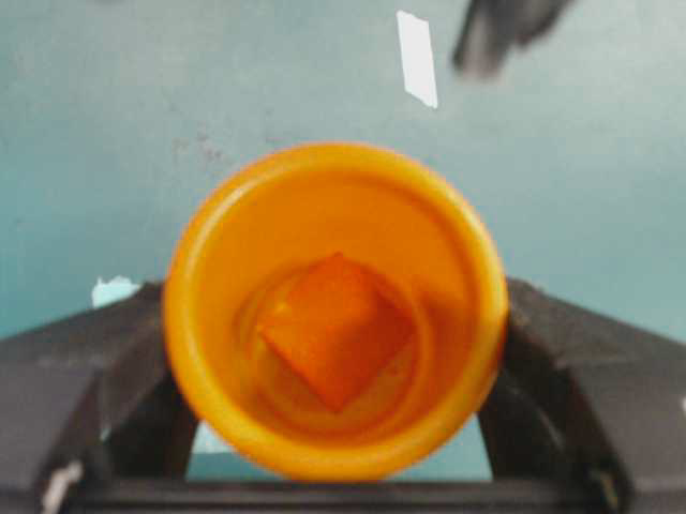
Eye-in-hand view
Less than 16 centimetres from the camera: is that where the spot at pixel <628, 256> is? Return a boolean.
False
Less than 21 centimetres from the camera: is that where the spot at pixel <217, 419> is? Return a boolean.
True
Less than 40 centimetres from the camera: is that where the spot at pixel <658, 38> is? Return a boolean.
True
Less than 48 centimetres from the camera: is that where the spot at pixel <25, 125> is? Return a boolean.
True
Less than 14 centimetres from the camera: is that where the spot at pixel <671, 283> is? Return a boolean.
False
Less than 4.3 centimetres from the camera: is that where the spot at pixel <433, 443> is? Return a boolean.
False
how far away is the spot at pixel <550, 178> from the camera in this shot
Close to 23.5 centimetres.
